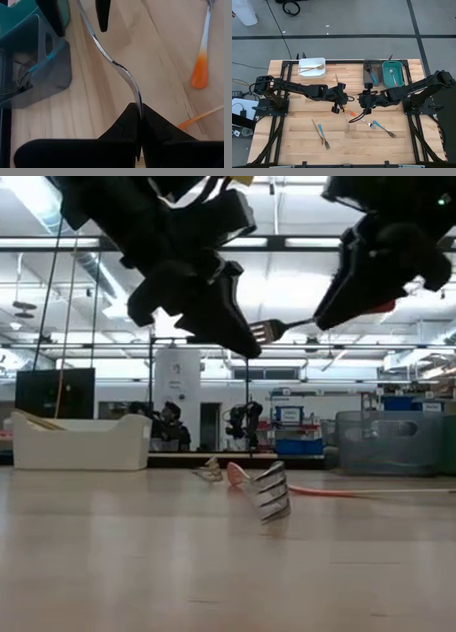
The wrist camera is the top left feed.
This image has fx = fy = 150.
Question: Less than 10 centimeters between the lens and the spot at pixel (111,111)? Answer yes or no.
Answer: no

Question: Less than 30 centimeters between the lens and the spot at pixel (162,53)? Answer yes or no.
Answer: yes

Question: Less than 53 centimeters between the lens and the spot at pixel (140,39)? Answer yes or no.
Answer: yes

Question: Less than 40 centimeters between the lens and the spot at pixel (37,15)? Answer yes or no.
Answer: yes

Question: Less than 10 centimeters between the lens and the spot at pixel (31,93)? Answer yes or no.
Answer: no

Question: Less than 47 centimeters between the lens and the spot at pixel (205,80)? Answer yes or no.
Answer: yes

